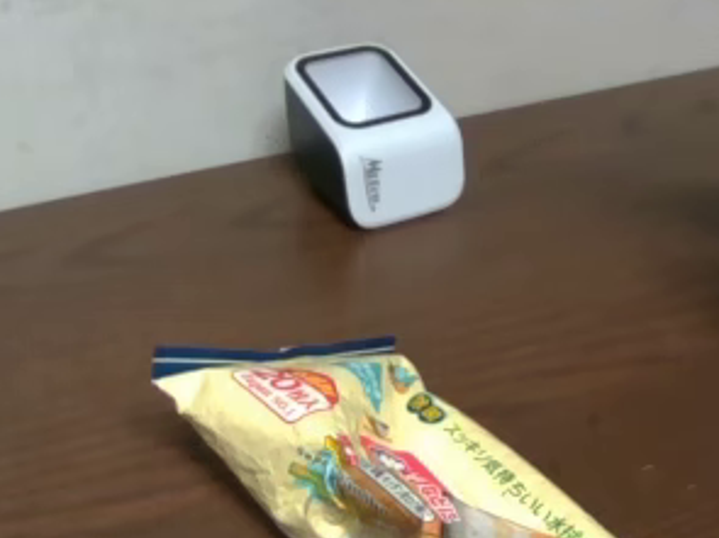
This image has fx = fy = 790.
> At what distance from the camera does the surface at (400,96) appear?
about 53.8 cm
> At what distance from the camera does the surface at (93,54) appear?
about 54.6 cm
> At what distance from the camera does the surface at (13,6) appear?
about 51.3 cm
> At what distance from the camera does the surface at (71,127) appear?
about 56.1 cm
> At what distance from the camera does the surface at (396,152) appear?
about 50.2 cm
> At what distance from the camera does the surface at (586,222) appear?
about 52.6 cm
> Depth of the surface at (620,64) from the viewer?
about 73.4 cm
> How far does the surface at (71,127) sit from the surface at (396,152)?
about 23.8 cm
